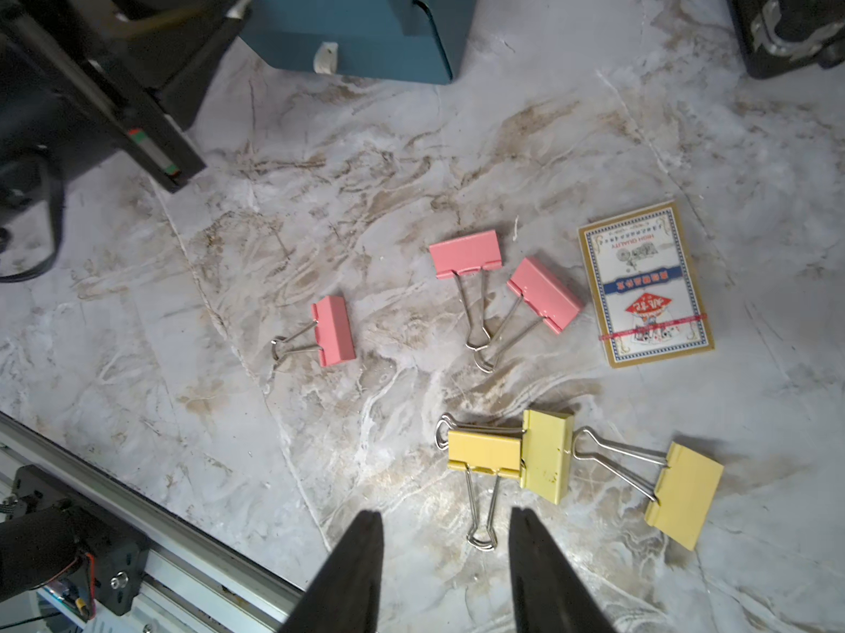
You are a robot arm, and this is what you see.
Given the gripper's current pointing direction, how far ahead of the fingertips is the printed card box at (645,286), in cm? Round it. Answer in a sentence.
The forward offset of the printed card box at (645,286) from the gripper's fingertips along the gripper's axis is 15 cm.

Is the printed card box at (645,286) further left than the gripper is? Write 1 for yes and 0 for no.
0

